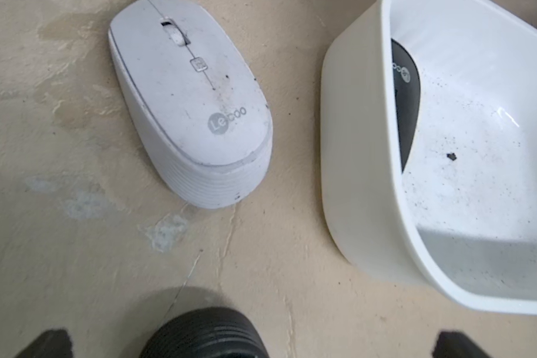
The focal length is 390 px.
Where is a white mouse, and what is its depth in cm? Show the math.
Location: (191, 89)
Opposite edges: (135, 126), (250, 71)
Apparent span = √((250 - 135)² + (126 - 71)²) = 127 px
Real span ≈ 5.7 cm
Distance from the camera = focal length · real span / apparent span = 390 · 5.7 / 127 = 17.5 cm
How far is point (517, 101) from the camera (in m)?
0.323
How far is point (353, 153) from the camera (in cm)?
18.6
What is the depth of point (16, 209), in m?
0.148
